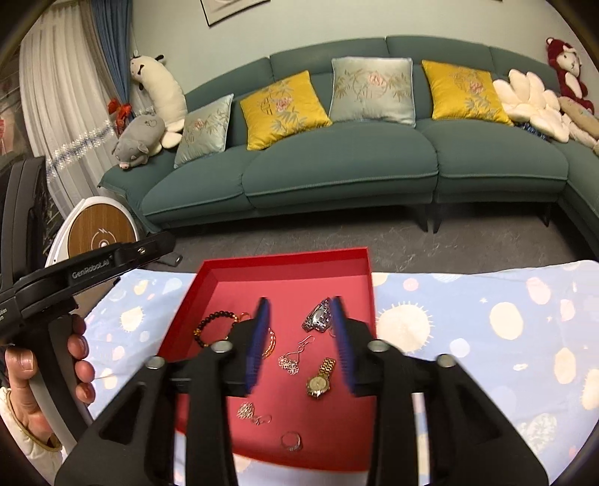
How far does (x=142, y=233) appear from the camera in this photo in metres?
1.19

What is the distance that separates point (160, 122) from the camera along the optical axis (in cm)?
114.0

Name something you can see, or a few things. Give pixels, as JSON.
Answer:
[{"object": "red tray", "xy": [365, 273]}]

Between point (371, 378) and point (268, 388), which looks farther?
point (268, 388)

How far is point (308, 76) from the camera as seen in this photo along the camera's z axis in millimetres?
1020

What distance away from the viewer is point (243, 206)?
899 mm

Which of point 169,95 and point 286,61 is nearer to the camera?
point 286,61

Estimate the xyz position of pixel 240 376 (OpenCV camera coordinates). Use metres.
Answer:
(-0.019, 0.042, 0.062)

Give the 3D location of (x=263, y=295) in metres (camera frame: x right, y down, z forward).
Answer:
(-0.051, 0.074, 0.314)

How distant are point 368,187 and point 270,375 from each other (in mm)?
638

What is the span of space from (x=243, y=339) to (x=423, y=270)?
795 mm

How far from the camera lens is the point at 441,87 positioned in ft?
2.44

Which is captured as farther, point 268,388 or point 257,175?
point 257,175

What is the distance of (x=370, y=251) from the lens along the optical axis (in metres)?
0.88

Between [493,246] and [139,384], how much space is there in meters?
1.04

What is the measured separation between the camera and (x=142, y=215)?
1.10 metres

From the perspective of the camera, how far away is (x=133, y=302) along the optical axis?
36.8 cm

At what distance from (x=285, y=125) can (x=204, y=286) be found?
35.67 inches
